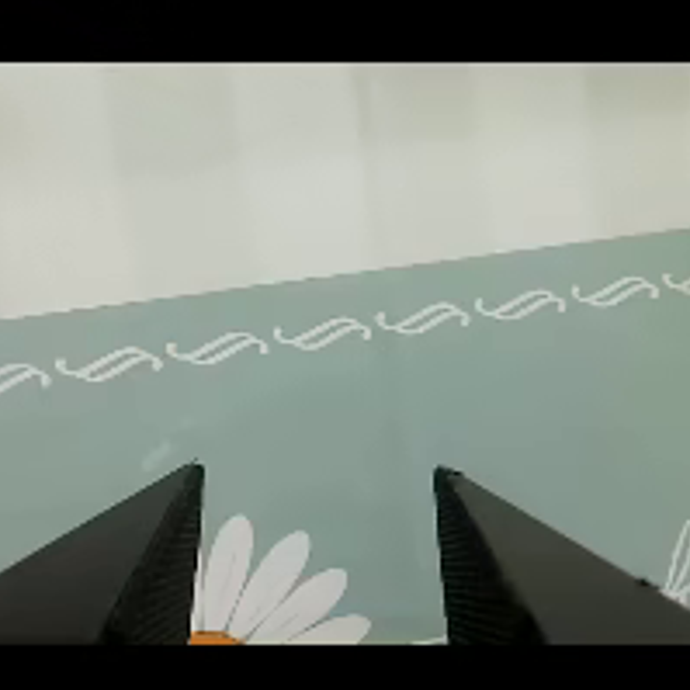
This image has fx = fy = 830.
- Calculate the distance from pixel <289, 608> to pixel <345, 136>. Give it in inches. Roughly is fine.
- Approximately 6 in.
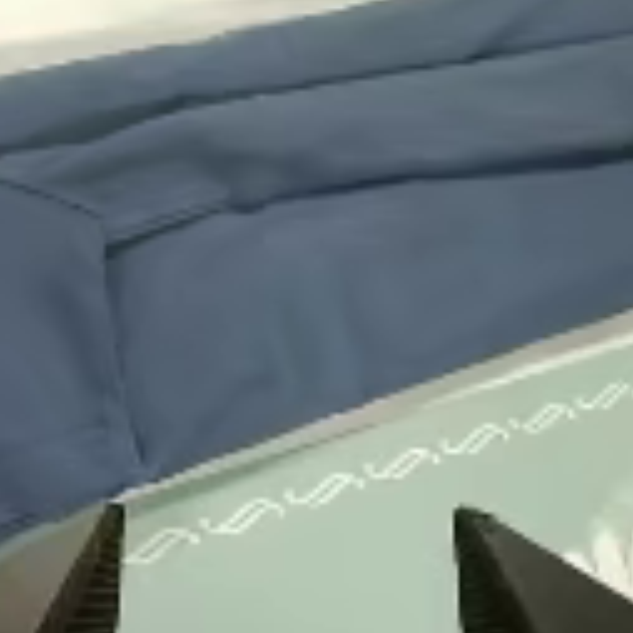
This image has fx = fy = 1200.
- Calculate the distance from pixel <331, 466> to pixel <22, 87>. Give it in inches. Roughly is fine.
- Approximately 7 in.
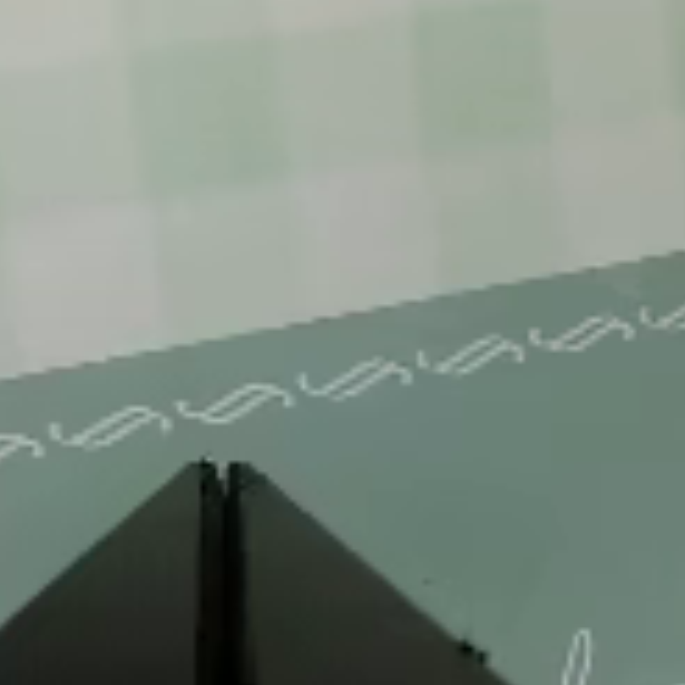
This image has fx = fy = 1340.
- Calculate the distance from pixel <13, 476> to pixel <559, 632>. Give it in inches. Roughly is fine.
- Approximately 7 in.
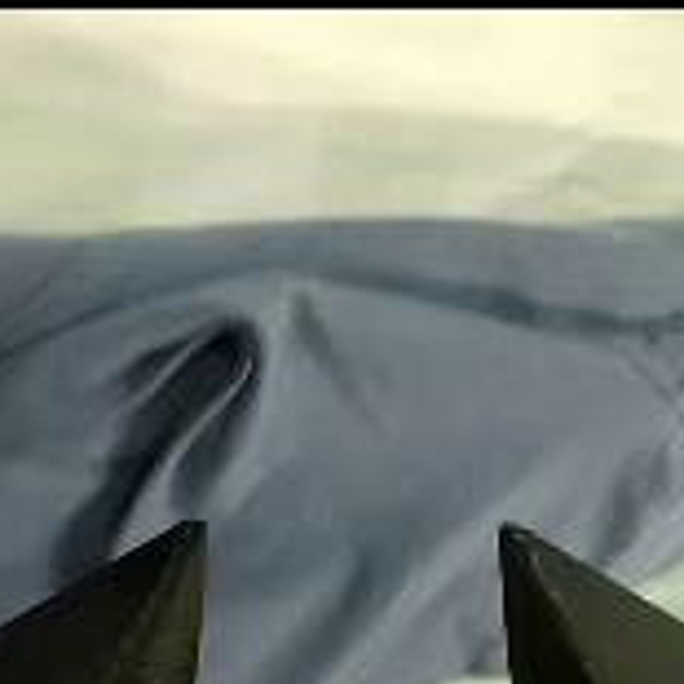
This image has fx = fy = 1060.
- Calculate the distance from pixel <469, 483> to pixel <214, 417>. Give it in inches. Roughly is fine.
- Approximately 4 in.
